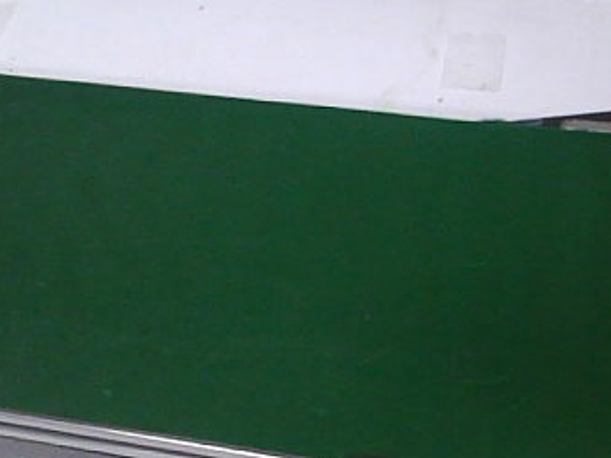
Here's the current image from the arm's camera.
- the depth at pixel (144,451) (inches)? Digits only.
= 11.5
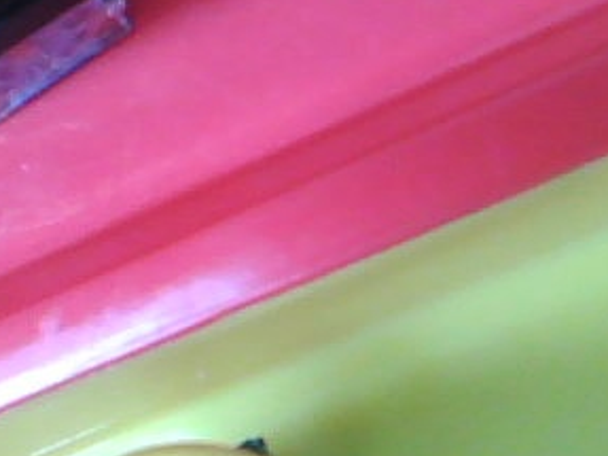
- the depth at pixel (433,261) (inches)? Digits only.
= 7.1
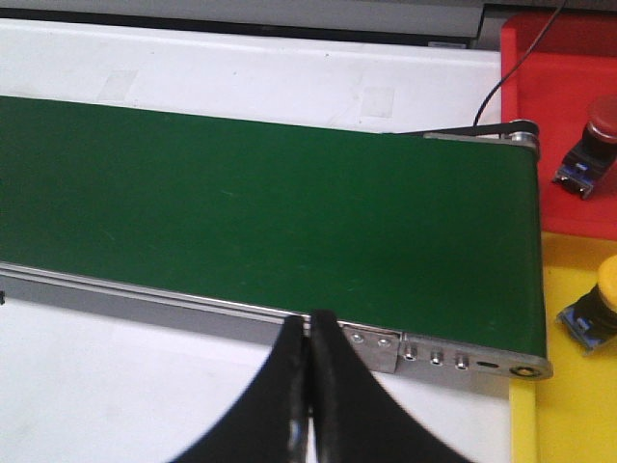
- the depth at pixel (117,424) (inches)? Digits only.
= 12.7
